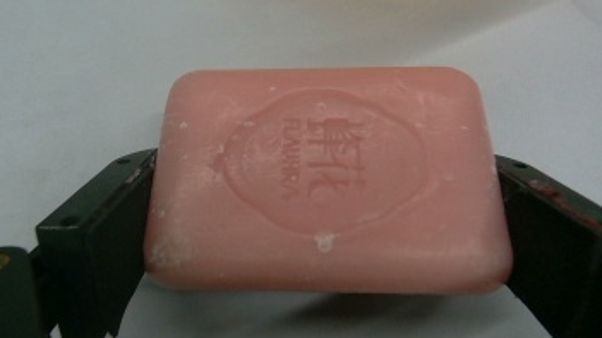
In this image, is the pink soap bar narrower than 3 centimeters? True or false?

false

